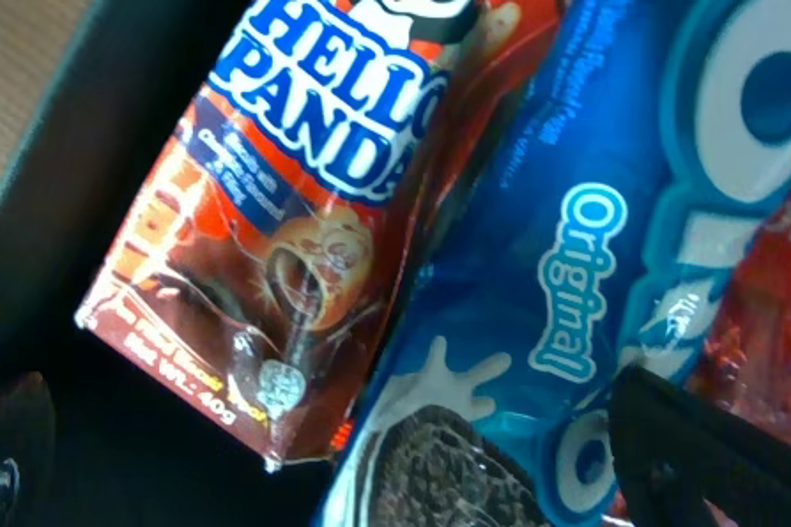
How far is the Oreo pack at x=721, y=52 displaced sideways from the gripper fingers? Right by 53 millimetres
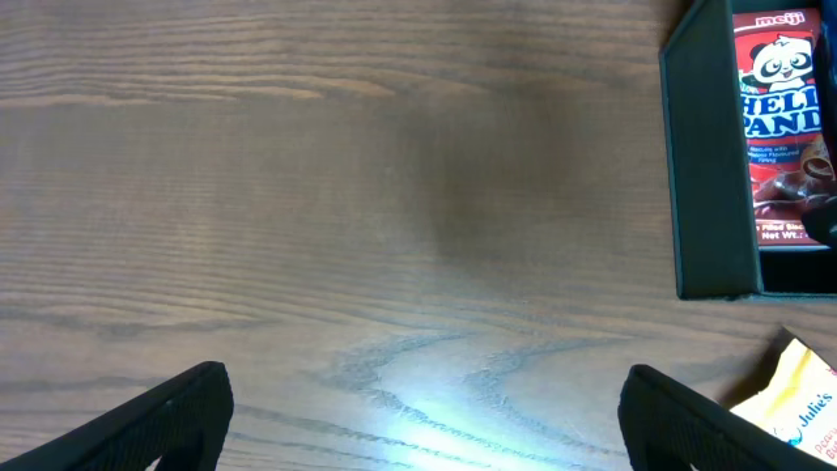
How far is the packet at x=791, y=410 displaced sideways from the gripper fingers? Right by 218 millimetres
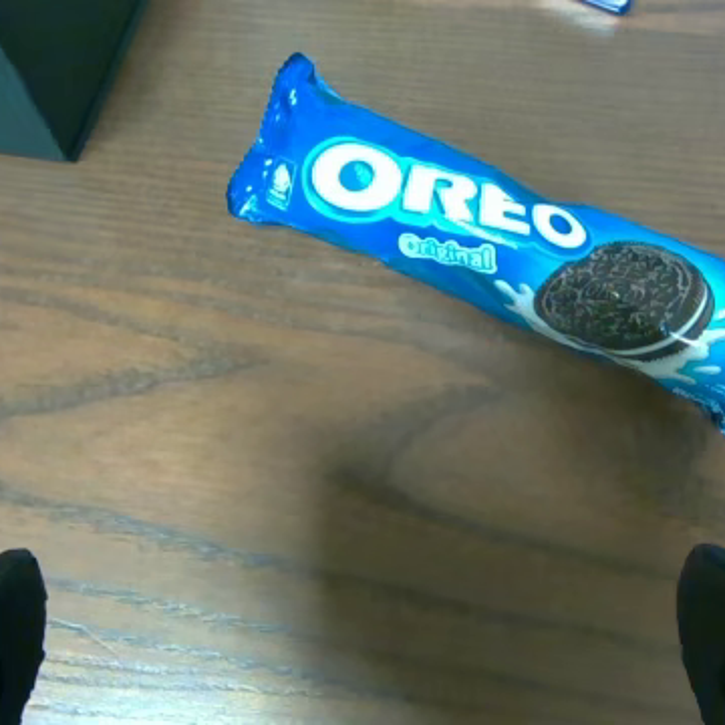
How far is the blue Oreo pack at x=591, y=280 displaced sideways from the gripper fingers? Right by 69 millimetres
